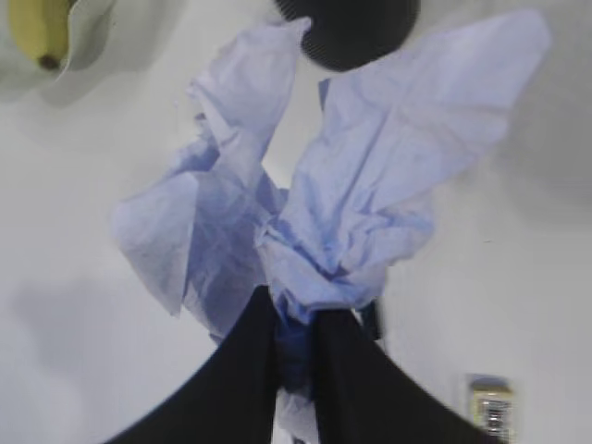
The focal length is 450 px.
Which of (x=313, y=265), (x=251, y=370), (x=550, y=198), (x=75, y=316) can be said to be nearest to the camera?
(x=251, y=370)

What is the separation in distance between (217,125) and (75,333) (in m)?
0.278

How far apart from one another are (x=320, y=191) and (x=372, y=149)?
0.051 ft

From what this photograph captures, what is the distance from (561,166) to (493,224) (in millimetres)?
47

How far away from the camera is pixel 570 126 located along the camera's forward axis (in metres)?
0.252

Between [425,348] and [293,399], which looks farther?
[425,348]

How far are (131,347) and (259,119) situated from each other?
0.833 ft

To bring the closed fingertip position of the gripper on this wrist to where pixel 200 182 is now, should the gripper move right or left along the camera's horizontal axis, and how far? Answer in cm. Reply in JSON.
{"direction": "left", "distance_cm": 2.4}

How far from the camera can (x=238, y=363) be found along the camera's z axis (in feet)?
0.266

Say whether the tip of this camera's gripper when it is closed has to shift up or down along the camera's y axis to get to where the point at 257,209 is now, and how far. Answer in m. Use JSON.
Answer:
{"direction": "up", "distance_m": 0.024}

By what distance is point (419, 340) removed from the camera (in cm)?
26.9

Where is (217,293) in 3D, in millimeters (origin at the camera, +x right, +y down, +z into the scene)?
(-22, 24, 123)

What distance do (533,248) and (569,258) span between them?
19mm

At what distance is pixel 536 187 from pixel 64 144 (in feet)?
1.045

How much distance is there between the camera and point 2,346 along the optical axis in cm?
34.6

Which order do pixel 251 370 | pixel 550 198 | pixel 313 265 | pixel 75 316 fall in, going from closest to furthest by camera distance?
1. pixel 251 370
2. pixel 313 265
3. pixel 550 198
4. pixel 75 316

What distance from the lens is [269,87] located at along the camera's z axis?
12.1 cm

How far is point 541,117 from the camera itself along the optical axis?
0.256 metres

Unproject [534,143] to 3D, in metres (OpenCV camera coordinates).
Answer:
(0.132, -0.034, 0.257)

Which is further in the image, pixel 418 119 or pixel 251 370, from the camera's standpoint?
pixel 418 119

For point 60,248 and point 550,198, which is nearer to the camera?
point 550,198

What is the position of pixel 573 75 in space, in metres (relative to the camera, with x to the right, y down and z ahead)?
(0.152, -0.071, 0.252)

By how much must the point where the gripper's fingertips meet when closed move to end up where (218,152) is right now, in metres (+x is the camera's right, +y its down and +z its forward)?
(-0.020, -0.039, 0.000)

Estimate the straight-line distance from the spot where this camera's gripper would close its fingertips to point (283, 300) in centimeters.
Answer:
1.7

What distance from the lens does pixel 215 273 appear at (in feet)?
0.399

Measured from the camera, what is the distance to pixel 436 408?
0.067 metres

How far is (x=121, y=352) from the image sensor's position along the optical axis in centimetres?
31.9
